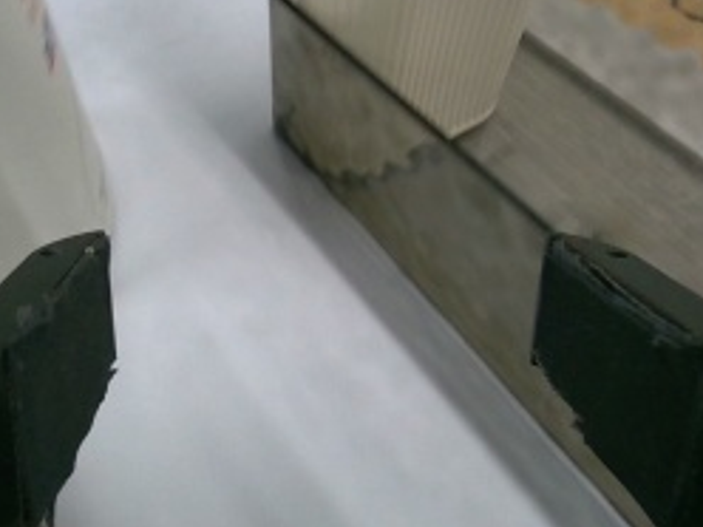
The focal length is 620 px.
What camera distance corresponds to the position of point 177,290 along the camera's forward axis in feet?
0.748

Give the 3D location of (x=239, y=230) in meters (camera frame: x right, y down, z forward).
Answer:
(-0.046, -0.013, 0.245)

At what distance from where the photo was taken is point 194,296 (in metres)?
0.228

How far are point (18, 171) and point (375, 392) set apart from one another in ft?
0.443

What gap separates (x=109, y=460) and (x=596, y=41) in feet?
0.913

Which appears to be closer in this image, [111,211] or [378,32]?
[378,32]

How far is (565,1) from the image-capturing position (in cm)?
30.4

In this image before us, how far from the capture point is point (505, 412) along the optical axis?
218mm

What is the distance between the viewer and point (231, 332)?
22.2 centimetres

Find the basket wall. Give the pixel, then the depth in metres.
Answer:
(466, 247), 0.196 metres

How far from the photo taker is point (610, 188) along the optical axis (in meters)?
0.275

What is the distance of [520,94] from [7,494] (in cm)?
28.5

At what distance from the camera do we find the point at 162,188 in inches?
9.96

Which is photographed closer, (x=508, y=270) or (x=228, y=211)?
(x=508, y=270)

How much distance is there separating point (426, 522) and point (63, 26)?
0.288 m

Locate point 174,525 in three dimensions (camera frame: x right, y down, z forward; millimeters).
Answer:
(-54, 80, 186)

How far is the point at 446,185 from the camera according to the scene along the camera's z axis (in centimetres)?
18.7

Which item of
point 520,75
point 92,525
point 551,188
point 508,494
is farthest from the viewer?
point 520,75
